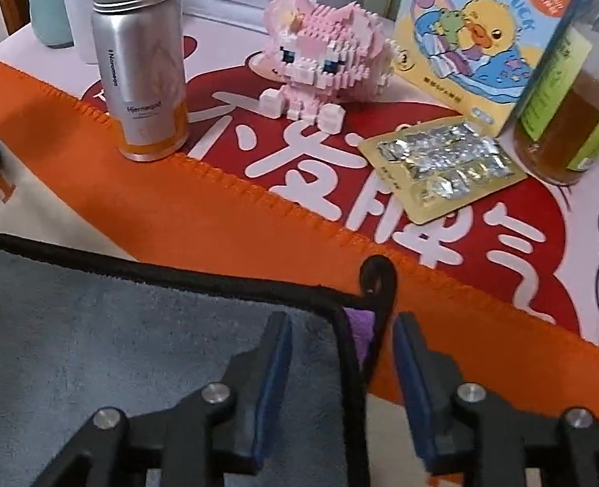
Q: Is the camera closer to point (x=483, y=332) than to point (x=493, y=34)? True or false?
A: true
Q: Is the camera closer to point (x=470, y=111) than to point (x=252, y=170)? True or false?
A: false
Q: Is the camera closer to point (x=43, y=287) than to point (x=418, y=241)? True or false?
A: true
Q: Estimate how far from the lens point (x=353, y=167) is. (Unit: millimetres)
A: It's about 236 mm away.
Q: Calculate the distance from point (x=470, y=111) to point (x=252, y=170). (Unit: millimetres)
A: It's about 185 mm.
